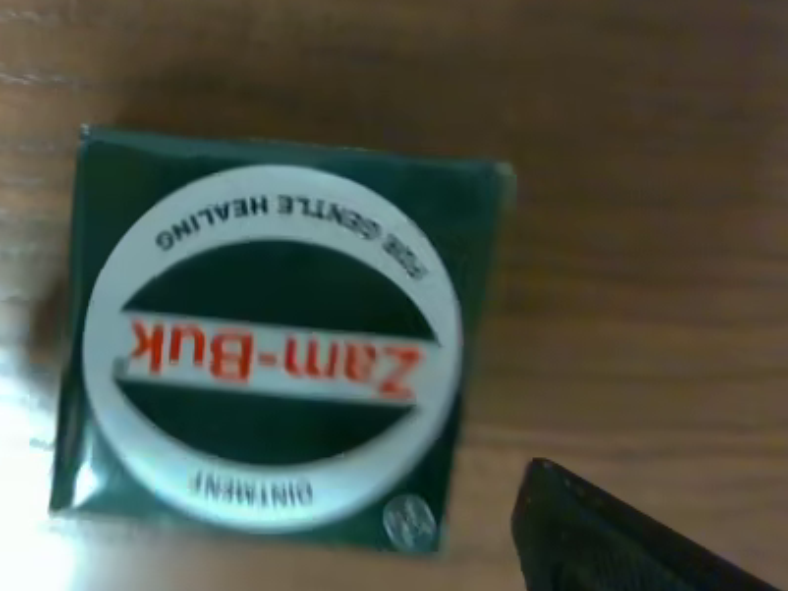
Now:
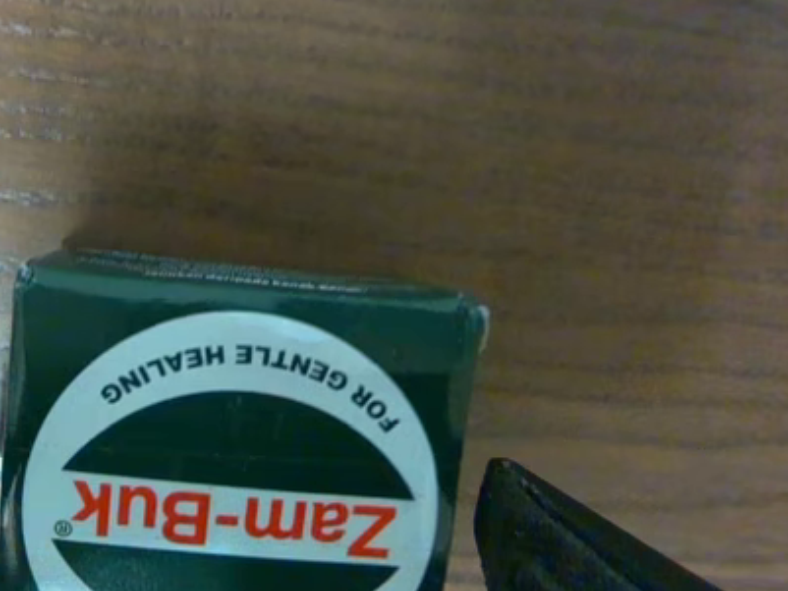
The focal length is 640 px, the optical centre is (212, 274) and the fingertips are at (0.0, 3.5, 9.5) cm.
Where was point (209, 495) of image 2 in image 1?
[252, 335]
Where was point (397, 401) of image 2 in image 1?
[426, 251]
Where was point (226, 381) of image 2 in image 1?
[270, 230]
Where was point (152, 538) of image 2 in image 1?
[200, 376]
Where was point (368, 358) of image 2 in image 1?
[399, 210]
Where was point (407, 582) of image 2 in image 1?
[429, 420]
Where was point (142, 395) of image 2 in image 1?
[192, 242]
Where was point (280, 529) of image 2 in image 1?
[315, 368]
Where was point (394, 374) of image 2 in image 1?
[423, 225]
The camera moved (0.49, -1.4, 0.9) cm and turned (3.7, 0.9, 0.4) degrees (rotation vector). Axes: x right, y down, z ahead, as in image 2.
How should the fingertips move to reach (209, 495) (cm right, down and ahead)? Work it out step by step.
Same point in image 1: (252, 335)
Lens distortion: small
Corrected for the turn = (252, 335) rotated by (-3.7, -0.9, -0.4) degrees = (243, 377)
Parallax in y = 377 - 495 = -118 px
Pixels from centre = 377 - 274 = 103 px
Depth = (focal length * move down - pixels from centre * move ahead) / parallax = (640 * (-1.4) - 103 * 0.9) / (-118) = (-896 - 92.7) / (-118) = -988.7 / (-118) = 8.4 cm
Right of the camera = (x - centre x) * depth / focal length = (209 - 212) * 8.4 / 640 = 0.0 cm
Down from the camera = (y - centre y) * depth / focal length = (495 - 274) * 8.4 / 640 = 2.9 cm
Offset = (right, down, depth) - fingertips = (0.0, 2.9, 8.4) - (0.0, 3.5, 9.5) = (0.0, -0.6, -1.1) cm
Between the fingers? yes
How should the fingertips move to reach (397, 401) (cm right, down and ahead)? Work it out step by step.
Same point in image 1: (426, 251)
Lens distortion: small
Corrected for the turn = (426, 251) rotated by (-3.7, -0.9, -0.4) degrees = (415, 291)
Parallax in y = 291 - 401 = -110 px
Pixels from centre = 291 - 274 = 17 px
Depth = (focal length * move down - pixels from centre * move ahead) / parallax = (640 * (-1.4) - 17 * 0.9) / (-110) = (-896 - 15.3) / (-110) = -911.3 / (-110) = 8.3 cm
Right of the camera = (x - centre x) * depth / focal length = (397 - 212) * 8.3 / 640 = 2.4 cm
Down from the camera = (y - centre y) * depth / focal length = (401 - 274) * 8.3 / 640 = 1.6 cm
Offset = (right, down, depth) - fingertips = (2.4, 1.6, 8.3) - (0.0, 3.5, 9.5) = (2.4, -1.9, -1.2) cm
Between the fingers? no
